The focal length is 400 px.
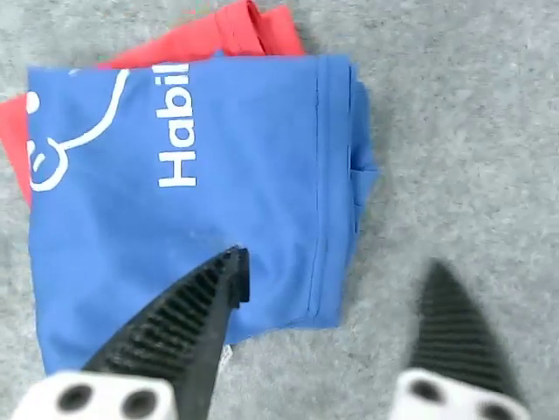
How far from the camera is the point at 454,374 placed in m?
0.080

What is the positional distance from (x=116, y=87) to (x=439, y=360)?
0.191 m

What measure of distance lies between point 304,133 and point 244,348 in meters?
0.137

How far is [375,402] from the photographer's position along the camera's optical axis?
0.248 meters

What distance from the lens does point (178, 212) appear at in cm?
20.7

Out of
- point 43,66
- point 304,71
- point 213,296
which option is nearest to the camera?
point 213,296

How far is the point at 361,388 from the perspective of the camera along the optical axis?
0.247m

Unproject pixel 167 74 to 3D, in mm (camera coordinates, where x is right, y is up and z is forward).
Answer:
(-55, 66, 204)

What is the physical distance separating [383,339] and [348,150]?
0.123m

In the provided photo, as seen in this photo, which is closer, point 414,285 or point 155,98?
point 155,98

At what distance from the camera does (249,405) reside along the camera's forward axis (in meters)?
0.247

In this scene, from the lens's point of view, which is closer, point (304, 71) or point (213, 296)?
point (213, 296)

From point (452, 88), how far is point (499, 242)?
98 millimetres

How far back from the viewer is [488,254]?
0.246m

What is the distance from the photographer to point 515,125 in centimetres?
24.2

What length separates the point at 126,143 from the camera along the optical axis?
0.674ft

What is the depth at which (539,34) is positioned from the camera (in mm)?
238

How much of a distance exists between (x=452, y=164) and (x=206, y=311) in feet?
0.642

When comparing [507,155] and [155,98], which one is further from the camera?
[507,155]

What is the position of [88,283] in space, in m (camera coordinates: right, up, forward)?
(-0.094, -0.040, 0.202)

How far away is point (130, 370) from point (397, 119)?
0.209 m

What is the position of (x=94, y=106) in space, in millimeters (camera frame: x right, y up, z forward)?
(-92, 50, 205)

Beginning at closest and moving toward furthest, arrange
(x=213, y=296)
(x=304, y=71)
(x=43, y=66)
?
(x=213, y=296) → (x=304, y=71) → (x=43, y=66)
